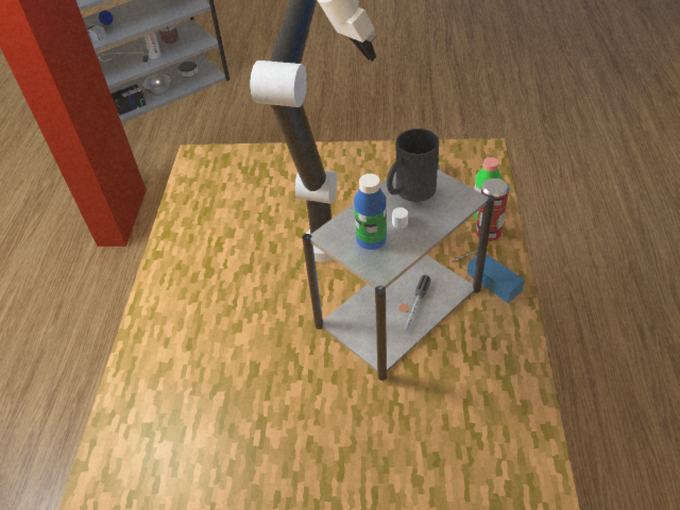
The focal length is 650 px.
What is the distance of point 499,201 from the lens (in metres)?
1.278

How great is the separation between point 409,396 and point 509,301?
0.285 metres

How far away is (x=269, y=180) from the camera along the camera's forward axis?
5.054ft

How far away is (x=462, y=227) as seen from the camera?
139.7 cm

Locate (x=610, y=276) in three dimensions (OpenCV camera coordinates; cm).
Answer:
(85.9, 6.9, 208.2)

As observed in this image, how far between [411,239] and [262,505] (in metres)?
0.477

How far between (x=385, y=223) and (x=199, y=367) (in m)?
0.453

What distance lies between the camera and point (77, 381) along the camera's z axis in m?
1.934

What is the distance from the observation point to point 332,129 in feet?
8.829

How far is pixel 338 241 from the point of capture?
3.461ft

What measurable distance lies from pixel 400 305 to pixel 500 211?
279mm

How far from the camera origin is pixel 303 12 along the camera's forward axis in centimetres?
110.5

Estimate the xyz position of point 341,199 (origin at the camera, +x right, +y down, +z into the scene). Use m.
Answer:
(0.004, -0.126, 1.481)

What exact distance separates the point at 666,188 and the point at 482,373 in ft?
5.119

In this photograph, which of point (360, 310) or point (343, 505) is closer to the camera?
point (343, 505)

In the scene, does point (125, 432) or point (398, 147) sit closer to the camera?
point (398, 147)

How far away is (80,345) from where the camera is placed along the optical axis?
2022mm

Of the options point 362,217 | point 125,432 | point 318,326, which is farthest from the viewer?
point 318,326

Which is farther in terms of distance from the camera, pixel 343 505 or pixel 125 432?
pixel 125 432

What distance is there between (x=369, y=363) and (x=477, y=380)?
0.192 m

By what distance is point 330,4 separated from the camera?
139.0 cm

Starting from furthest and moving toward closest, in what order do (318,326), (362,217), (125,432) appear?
(318,326)
(125,432)
(362,217)

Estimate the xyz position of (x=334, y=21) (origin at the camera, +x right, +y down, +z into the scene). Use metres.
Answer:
(-0.013, -0.511, 1.436)
